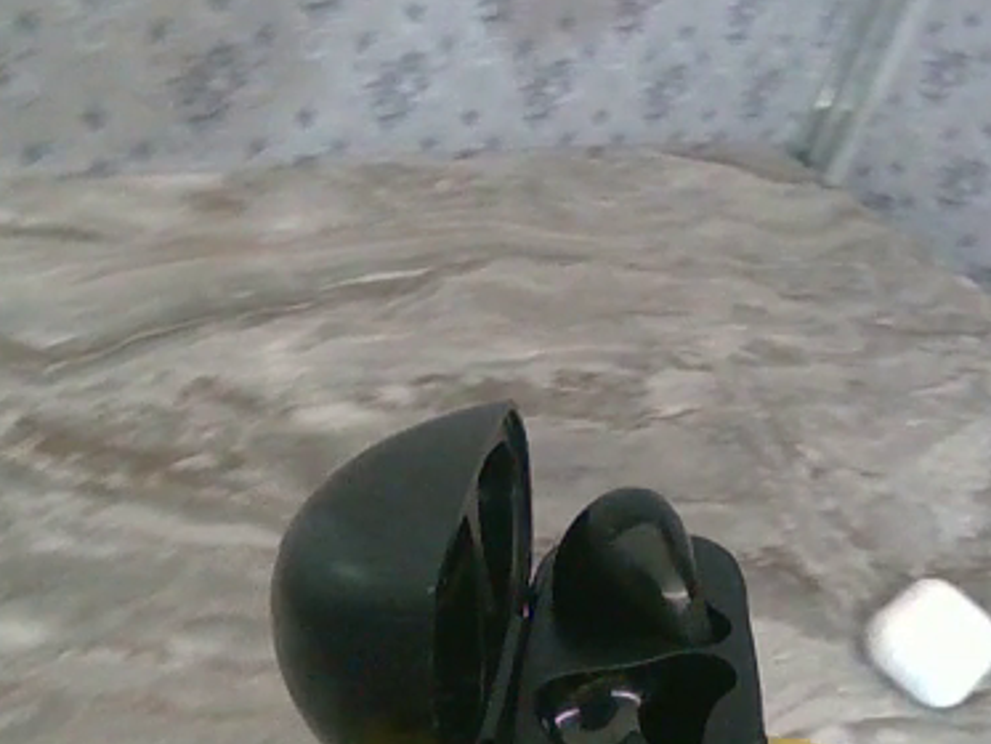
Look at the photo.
If a wiper moved leftward across the whole photo, which would it pass later, the lid located at (399, 572) or the small white rounded block located at (931, 639)?
the lid
If the small white rounded block located at (931, 639) slid steadily rightward across the picture while the lid located at (399, 572) stayed put, would their side-to-side gap shrink at first?
no
Compared with the small white rounded block located at (931, 639), does the lid located at (399, 572) need the focus ring turned more toward infinity?
no
